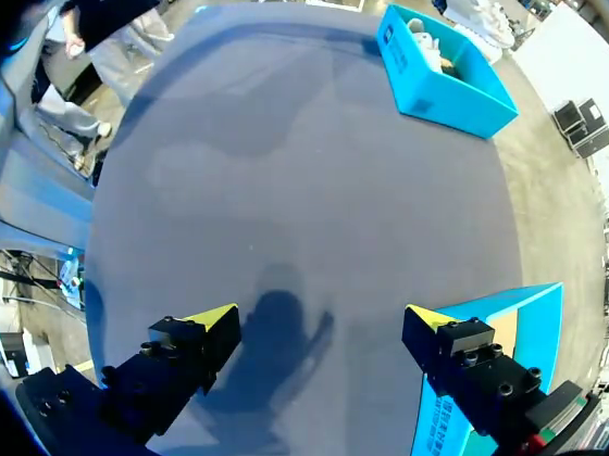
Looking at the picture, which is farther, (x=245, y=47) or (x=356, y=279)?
(x=245, y=47)

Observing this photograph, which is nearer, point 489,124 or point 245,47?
point 489,124

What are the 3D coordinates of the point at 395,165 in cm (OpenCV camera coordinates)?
(16.7, -11.7, 39.1)

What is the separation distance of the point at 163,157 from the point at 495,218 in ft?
2.33

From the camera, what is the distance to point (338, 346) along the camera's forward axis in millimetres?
310

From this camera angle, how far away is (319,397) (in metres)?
0.29

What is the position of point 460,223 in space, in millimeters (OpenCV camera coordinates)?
(308, -9, 379)

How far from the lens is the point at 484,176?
0.42 metres

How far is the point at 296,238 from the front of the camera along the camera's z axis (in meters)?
0.34

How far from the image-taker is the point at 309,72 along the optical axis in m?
0.43

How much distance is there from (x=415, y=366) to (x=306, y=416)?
0.670ft

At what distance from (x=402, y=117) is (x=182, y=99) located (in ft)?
1.59

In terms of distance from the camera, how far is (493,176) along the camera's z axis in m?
0.42

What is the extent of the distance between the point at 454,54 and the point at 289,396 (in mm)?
1037

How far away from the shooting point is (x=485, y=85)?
0.40 m

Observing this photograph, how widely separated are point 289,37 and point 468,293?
2.476 feet

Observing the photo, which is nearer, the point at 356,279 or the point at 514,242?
the point at 356,279

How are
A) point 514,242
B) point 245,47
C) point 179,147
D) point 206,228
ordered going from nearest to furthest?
point 206,228, point 179,147, point 514,242, point 245,47

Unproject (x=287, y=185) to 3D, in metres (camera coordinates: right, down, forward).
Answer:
(-0.027, -0.069, 0.362)

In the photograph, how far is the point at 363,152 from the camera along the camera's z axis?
39.0 cm

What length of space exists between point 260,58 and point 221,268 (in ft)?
1.57

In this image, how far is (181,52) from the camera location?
42.8 cm

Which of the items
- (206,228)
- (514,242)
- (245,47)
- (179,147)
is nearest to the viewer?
(206,228)
